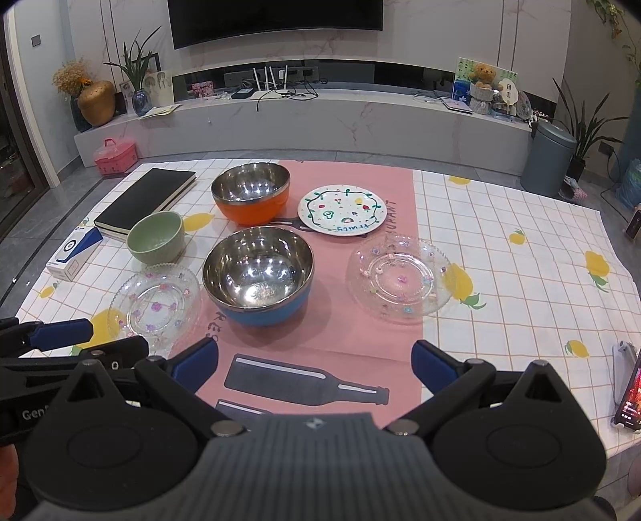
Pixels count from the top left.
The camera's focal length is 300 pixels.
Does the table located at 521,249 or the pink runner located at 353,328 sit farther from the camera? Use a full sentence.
Of the table located at 521,249 and the pink runner located at 353,328, the camera is farther from the table.

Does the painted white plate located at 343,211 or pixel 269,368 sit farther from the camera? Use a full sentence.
Of the painted white plate located at 343,211 and pixel 269,368, the camera is farther from the painted white plate located at 343,211.

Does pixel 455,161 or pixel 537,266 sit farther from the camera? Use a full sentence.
Of pixel 455,161 and pixel 537,266, the camera is farther from pixel 455,161.

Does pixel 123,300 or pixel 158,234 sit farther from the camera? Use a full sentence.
Of pixel 123,300 and pixel 158,234, the camera is farther from pixel 158,234.

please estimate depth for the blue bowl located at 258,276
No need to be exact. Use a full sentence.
Relative to the camera, the blue bowl located at 258,276 sits at a depth of 36 cm.

